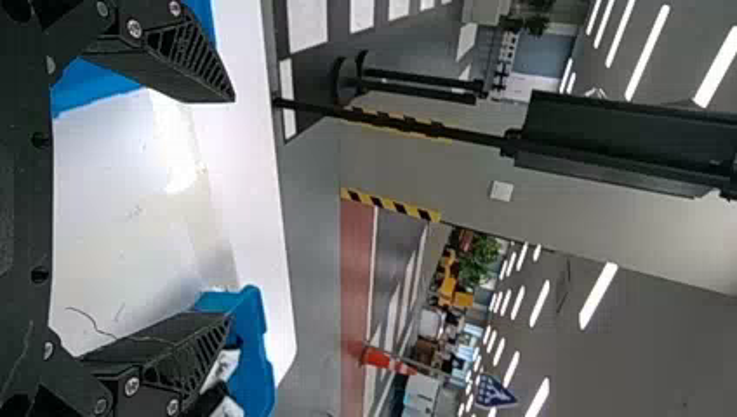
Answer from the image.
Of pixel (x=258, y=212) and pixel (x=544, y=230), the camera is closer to pixel (x=258, y=212).
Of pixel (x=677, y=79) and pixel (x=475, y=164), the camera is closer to pixel (x=475, y=164).
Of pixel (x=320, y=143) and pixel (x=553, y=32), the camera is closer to pixel (x=320, y=143).
